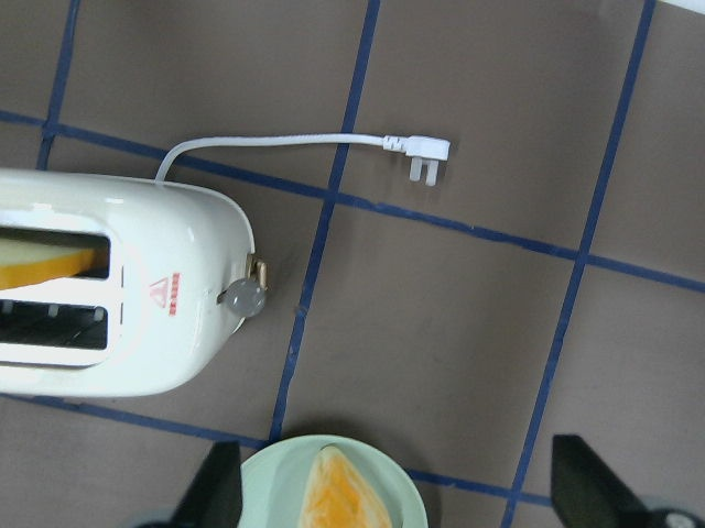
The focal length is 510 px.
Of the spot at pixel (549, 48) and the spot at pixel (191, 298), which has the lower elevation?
spot at pixel (549, 48)
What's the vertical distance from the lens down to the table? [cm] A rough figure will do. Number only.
45
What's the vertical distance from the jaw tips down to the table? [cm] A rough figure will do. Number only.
30
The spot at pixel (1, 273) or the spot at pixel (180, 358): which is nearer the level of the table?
spot at pixel (180, 358)
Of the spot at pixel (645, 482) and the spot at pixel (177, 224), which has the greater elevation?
spot at pixel (177, 224)
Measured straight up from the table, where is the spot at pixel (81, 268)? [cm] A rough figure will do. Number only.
16
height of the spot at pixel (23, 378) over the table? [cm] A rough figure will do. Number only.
16
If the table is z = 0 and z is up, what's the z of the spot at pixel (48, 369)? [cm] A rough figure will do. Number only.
16
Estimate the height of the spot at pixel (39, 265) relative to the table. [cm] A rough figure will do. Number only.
19
